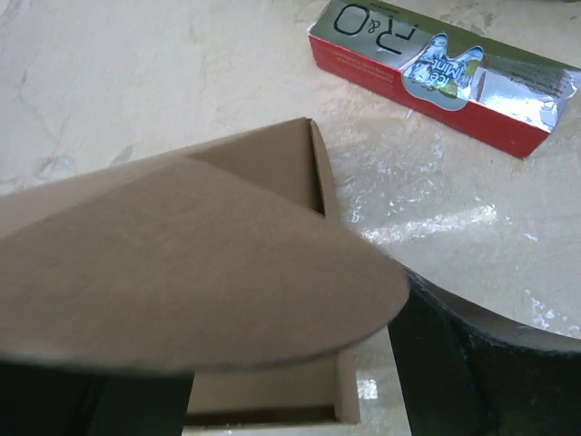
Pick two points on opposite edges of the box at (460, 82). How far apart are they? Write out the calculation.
Real span ≈ 18.3 cm
Edges: (309, 30), (559, 117)
Span in pixels = √((559 - 309)² + (117 - 30)²) = 265 px
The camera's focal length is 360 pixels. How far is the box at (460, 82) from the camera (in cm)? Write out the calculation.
Depth = focal length × real span / span in pixels = 360 × 18.3 / 265 = 24.9 cm
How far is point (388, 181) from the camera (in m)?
0.281
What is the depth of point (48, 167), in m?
0.381
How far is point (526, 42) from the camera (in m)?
0.270
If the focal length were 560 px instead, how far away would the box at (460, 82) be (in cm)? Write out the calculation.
Depth = focal length × real span / span in pixels = 560 × 18.3 / 265 = 38.7 cm
